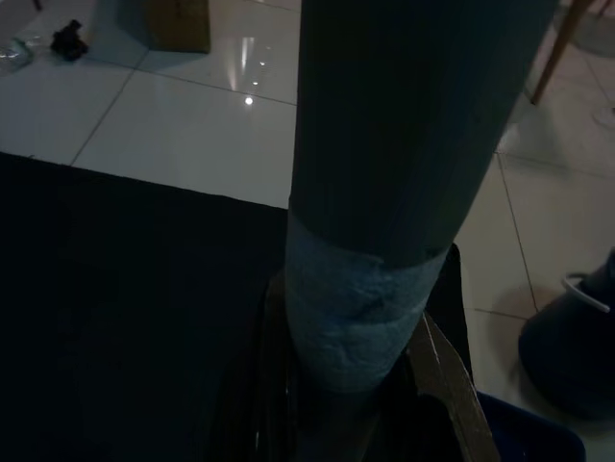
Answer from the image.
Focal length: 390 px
Input: depth of the handle at x=574, y=290
Report lengths in meters.
Output: approx. 0.656 m
Input: Which object lies further away from the lens, the surface at x=48, y=92 or the surface at x=268, y=311?
Output: the surface at x=48, y=92
Input: What's nearer the camera in this picture, the surface at x=153, y=180 or the surface at x=23, y=21?
Output: the surface at x=153, y=180
Input: the depth at the surface at x=466, y=412? Report lengths in meters.
Output: approx. 0.062 m
Input: Could you check if the surface at x=61, y=138 is closer to the camera than 1.9 m?
Output: yes
Input: How far is the surface at x=153, y=180 located from the handle at x=574, y=290? Report lengths in meters.
Output: approx. 0.825 m
